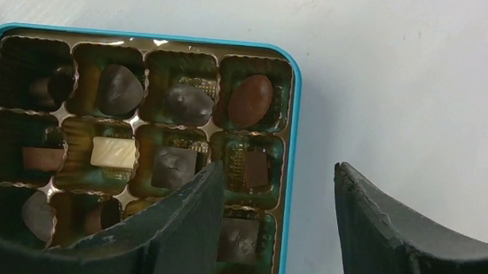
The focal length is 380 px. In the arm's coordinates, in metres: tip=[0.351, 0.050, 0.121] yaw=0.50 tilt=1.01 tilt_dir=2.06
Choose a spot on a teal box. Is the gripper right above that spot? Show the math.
Teal box: at (34, 109)
Spot straight below the gripper: (278, 171)
Error right in the picture ≈ -0.150 m
Error up in the picture ≈ 0.039 m
Picture right, in the arm's axes = (cos(yaw), sin(yaw)) = (cos(0.50), sin(0.50)) = (0.878, 0.479)
Picture up, in the arm's axes = (-sin(yaw), cos(yaw)) = (-0.479, 0.878)
Move = error right × picture right + error up × picture up = -0.150 × (0.878, 0.479) + 0.039 × (-0.479, 0.878) = (-0.150, -0.038) m
Target = tip + move = (0.351, 0.050) + (-0.150, -0.038) = (0.201, 0.012) m
Distance to move = √((-0.150)² + (-0.038)²) = 0.155 m
Lined up (within 0.02 m)? 0.155 ≥ 0.02, so no
